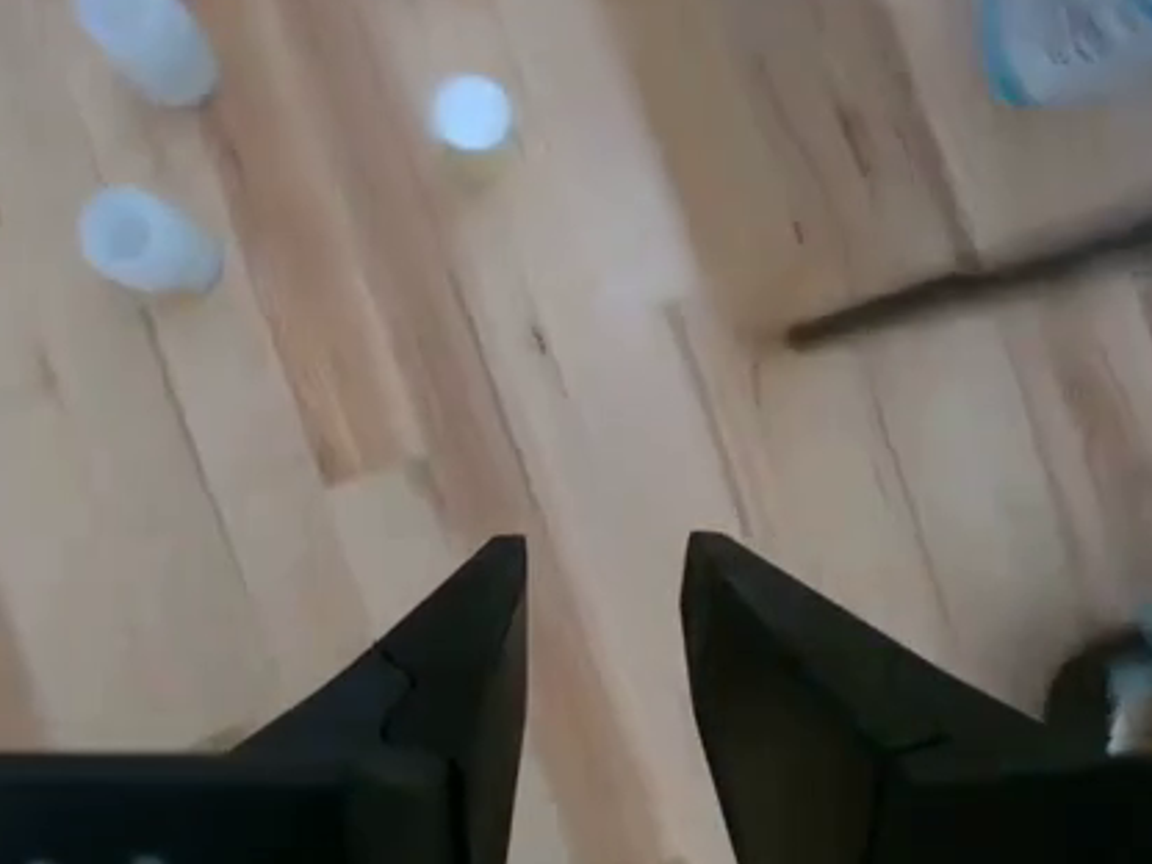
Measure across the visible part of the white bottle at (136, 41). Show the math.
Actual span ≈ 3.5 cm
Endpoints: (111, 62), (184, 3)
Span in pixels = √((184 - 111)² + (62 - 3)²) = 94 px
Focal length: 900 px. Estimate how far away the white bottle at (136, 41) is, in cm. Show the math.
Depth = focal length × actual span / span in pixels = 900 × 3.5 / 94 = 33.5 cm
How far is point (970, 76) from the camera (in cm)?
38.5
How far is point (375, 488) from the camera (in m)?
0.365
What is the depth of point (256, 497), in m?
0.361
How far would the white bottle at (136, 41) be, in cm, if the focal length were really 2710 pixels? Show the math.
Depth = focal length × actual span / span in pixels = 2710 × 3.5 / 94 = 100.9 cm
